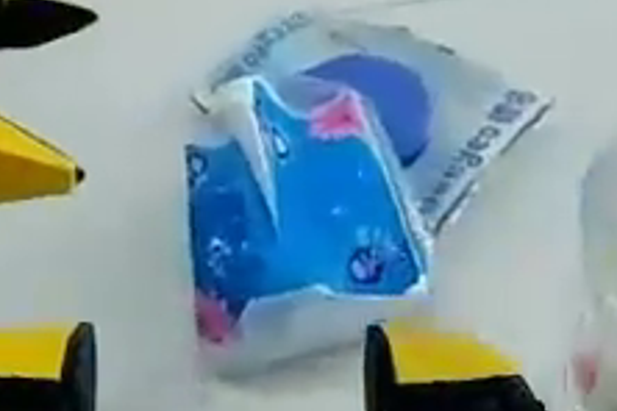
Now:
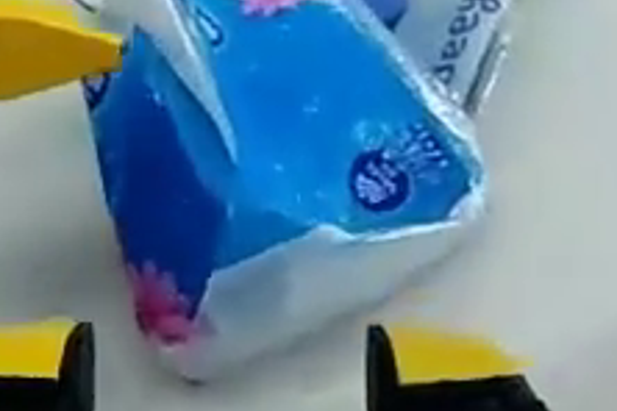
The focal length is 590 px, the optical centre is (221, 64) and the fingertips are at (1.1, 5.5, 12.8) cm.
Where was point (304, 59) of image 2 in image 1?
[339, 177]
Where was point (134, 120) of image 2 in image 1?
[218, 196]
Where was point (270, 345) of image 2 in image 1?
[283, 356]
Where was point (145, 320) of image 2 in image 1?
[203, 322]
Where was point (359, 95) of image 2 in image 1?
[367, 209]
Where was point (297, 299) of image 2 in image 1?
[299, 330]
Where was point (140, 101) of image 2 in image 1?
[224, 185]
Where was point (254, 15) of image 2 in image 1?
[315, 138]
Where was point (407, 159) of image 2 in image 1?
[385, 256]
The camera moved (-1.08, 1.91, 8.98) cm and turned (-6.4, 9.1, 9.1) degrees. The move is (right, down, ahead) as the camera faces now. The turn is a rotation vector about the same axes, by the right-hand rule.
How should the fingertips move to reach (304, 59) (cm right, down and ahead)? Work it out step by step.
In image 1: (339, 177)
Lens distortion: small
With the camera's turn undone = (339, 177) rotated by (6.4, -9.1, -9.1) degrees = (254, 96)
Shift in x = 254 - 304 = -50 px
Pixels from centre = 254 - 221 = 33 px
Depth = (focal length × move right - pixels from centre × move ahead) / shift = (590 × (-1.08) - 33 × 8.98) / (-50) = (-637.2 - 296.34) / (-50) = -933.54 / (-50) = 18.7 cm
Right of the camera = (x - centre x) × depth / focal length = (304 - 221) × 18.7 / 590 = 2.6 cm
Down from the camera = (y - centre y) × depth / focal length = (59 - 64) × 18.7 / 590 = -0.2 cm
Offset = (right, down, depth) - fingertips = (2.6, -0.2, 18.7) - (1.1, 5.5, 12.8) = (1.5, -5.7, 5.9) cm
Between the fingers? no
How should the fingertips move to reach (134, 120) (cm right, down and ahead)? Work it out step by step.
In image 1: (218, 196)
Lens distortion: too large to triangulate
Estimated depth ≈ 17.8 cm
Right of the camera = (x - centre x) × depth / focal length = (134 - 221) × 17.8 / 590 = -2.6 cm
Down from the camera = (y - centre y) × depth / focal length = (120 - 64) × 17.8 / 590 = 1.7 cm
Offset = (right, down, depth) - fingertips = (-2.6, 1.7, 17.8) - (1.1, 5.5, 12.8) = (-3.7, -3.8, 5.0) cm
Between the fingers? no
